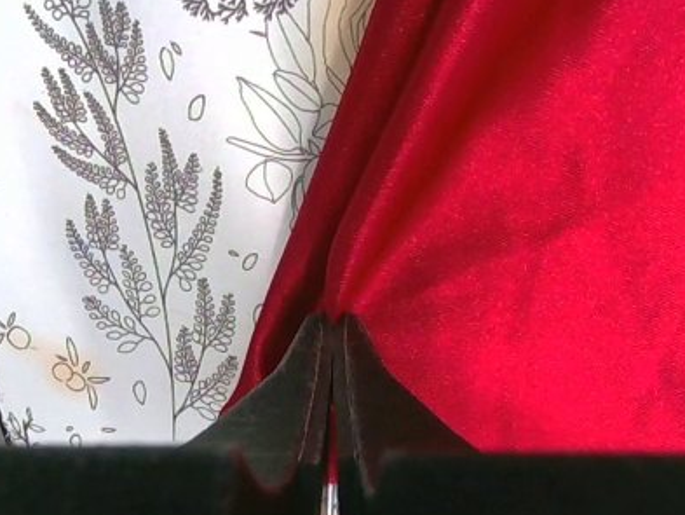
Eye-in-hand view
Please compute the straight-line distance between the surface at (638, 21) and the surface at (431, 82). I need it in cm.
around 4.0 cm
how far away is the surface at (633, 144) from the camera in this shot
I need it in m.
around 0.134 m
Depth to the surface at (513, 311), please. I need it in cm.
around 15.0 cm
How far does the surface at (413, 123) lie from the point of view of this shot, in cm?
around 12.8 cm
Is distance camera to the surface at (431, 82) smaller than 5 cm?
no
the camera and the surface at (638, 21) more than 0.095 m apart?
yes
